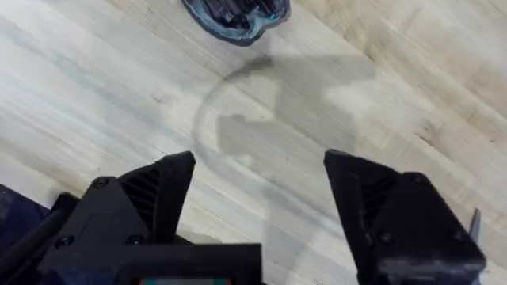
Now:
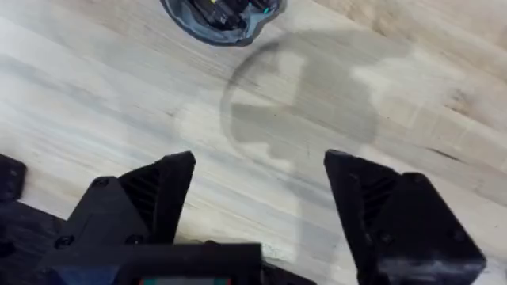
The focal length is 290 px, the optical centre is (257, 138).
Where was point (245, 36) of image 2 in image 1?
[248, 36]
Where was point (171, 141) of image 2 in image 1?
[153, 126]
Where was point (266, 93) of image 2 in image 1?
[257, 95]
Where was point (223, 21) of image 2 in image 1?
[228, 19]
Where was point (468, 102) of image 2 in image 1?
[435, 134]
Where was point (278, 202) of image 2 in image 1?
[250, 203]
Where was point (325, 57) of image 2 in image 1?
[317, 71]
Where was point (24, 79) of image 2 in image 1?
[4, 37]
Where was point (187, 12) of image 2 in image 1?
[198, 2]
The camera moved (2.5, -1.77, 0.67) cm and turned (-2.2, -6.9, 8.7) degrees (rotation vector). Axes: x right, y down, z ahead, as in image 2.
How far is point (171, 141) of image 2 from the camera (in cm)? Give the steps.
Same point in image 1: (153, 126)
Lens distortion: small
Without the rotation = (153, 126) rotated by (2.2, 6.9, -8.7) degrees = (189, 128)
Shift in x = 189 - 171 = 18 px
Pixels from centre = 189 - 257 = -68 px
Depth = (focal length * move right - pixels from centre * move ahead) / shift = (290 * 2.5 - (-68) * 0.67) / 18 = (725 - (-45.56)) / 18 = 770.56 / 18 = 42.8 cm
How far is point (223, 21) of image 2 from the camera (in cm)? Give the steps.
Same point in image 1: (228, 19)
Lens distortion: small
Without the rotation = (228, 19) rotated by (2.2, 6.9, -8.7) degrees = (244, 10)
Shift in x = 244 - 223 = 21 px
Pixels from centre = 244 - 257 = -13 px
Depth = (focal length * move right - pixels from centre * move ahead) / shift = (290 * 2.5 - (-13) * 0.67) / 21 = (725 - (-8.71)) / 21 = 733.71 / 21 = 34.9 cm
